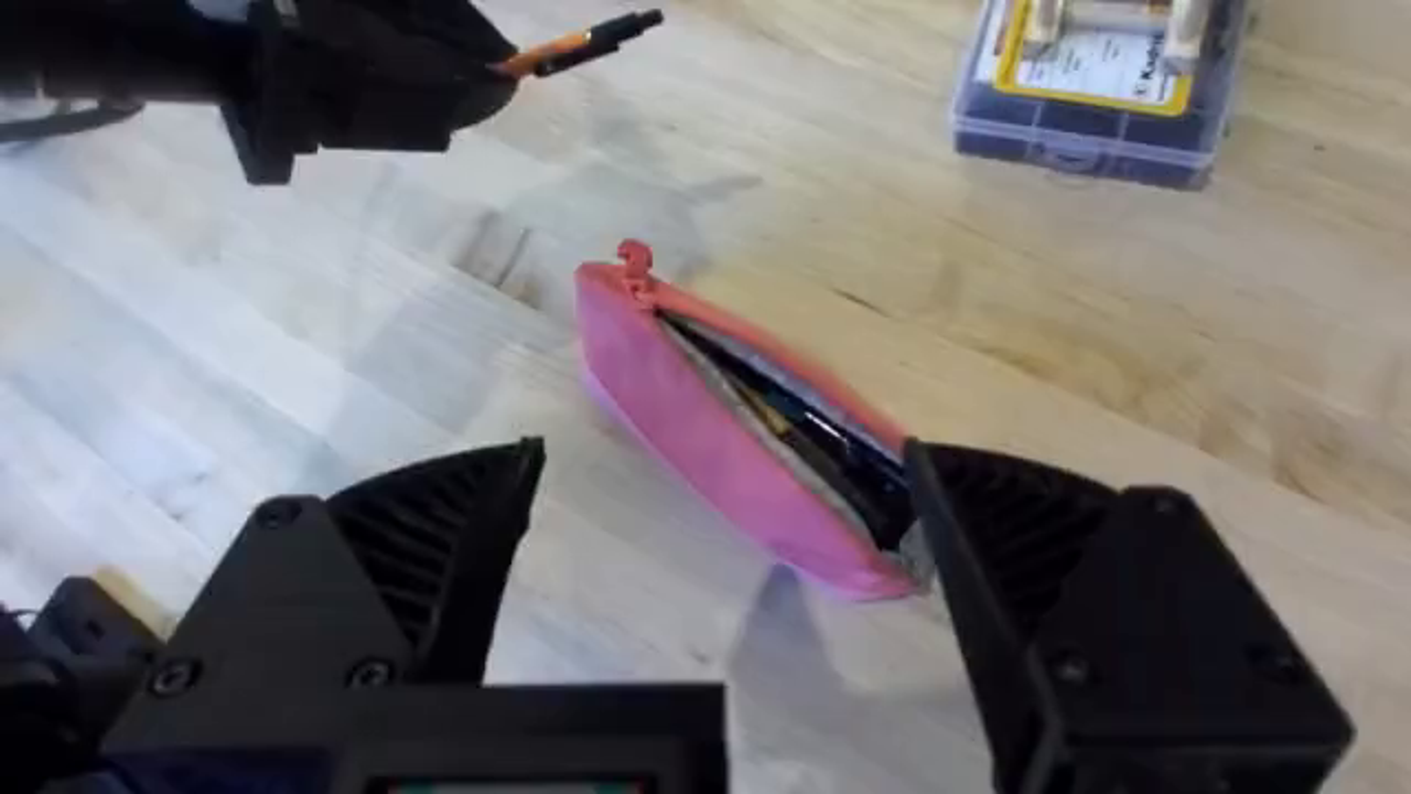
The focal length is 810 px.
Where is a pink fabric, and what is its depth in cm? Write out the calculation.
Location: (658, 398)
Edge pixels: (577, 275), (837, 590)
Size in the image = √((837 - 577)² + (590 - 275)²) = 408 px
Physical size ≈ 19.8 cm
Depth = focal length × physical size / size in the image = 810 × 19.8 / 408 = 39.3 cm
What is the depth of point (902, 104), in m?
0.487
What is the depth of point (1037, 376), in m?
0.421
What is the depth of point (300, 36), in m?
0.274
